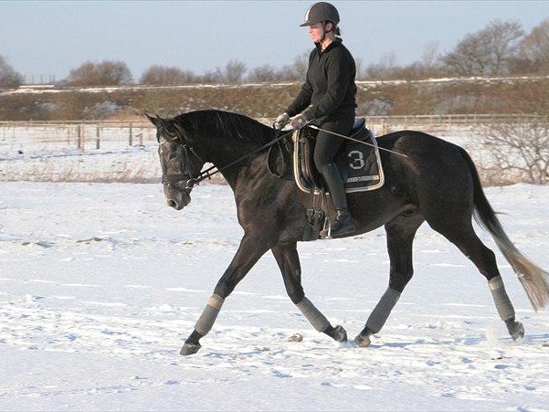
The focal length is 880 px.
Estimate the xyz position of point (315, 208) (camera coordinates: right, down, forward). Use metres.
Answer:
(0.36, 0.02, 7.72)

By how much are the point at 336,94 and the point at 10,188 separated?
57.4 ft

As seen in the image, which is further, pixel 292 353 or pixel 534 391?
pixel 292 353

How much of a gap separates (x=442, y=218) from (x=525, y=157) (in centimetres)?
1825

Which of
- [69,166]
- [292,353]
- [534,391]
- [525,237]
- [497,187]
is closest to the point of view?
[534,391]

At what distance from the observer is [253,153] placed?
7.87 metres

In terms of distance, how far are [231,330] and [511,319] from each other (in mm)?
2573

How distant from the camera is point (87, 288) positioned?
425 inches

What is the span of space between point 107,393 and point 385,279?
6.02m

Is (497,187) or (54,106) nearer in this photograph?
(497,187)

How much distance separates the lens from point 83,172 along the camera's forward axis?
29.1m

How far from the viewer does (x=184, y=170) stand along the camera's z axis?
768 cm

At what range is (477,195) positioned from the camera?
28.3 ft

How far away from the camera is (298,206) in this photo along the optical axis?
776 centimetres

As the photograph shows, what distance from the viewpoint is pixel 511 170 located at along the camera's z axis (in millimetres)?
26169

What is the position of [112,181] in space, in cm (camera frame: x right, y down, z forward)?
(-470, -72, 2559)

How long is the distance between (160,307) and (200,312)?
1.69 feet

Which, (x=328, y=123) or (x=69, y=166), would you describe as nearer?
(x=328, y=123)

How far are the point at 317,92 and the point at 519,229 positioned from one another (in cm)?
952

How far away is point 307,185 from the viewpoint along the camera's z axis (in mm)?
7730

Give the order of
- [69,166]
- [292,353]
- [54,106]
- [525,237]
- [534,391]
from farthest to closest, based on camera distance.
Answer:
[54,106], [69,166], [525,237], [292,353], [534,391]

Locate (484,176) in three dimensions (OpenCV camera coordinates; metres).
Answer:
(5.98, -0.83, 25.29)

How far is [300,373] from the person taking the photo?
6.68 meters
